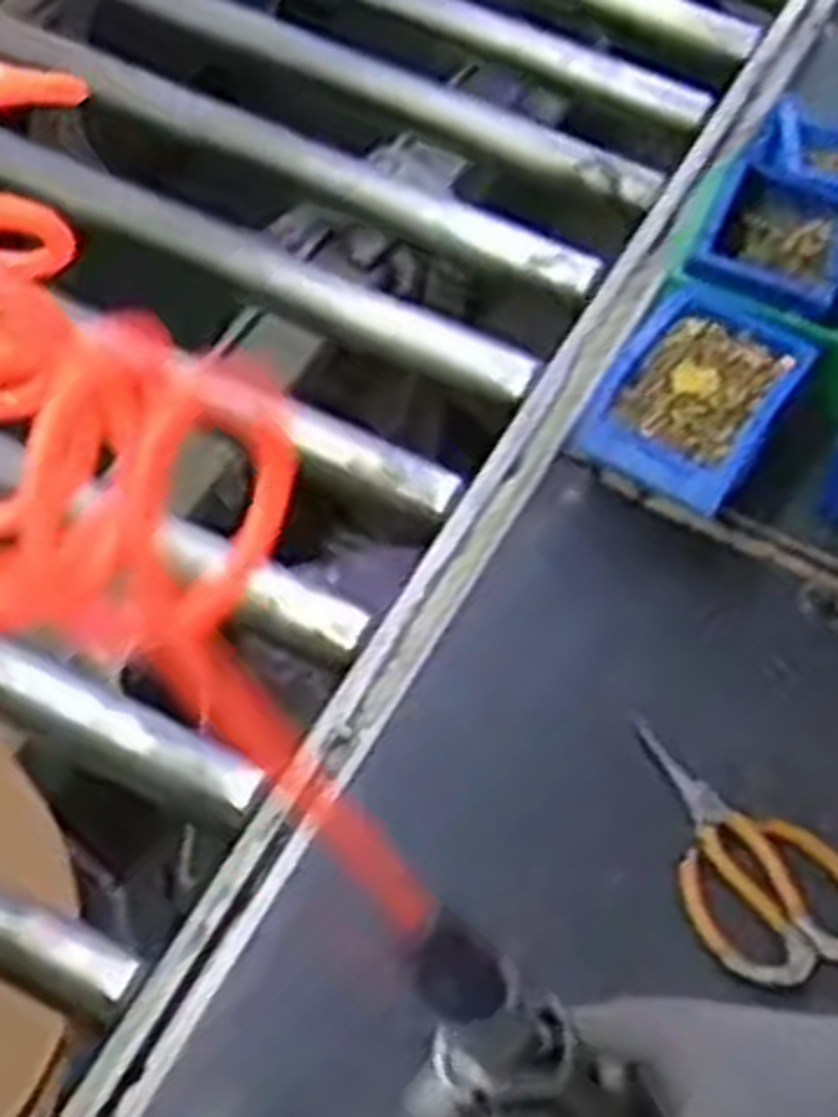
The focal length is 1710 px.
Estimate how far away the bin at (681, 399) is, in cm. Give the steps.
Edges: (743, 306), (635, 486)
Actual span ≈ 14.3 cm
Span in pixels = √((743 - 635)² + (486 - 306)²) = 210 px
Depth = focal length × actual span / span in pixels = 1710 × 14.3 / 210 = 116.4 cm
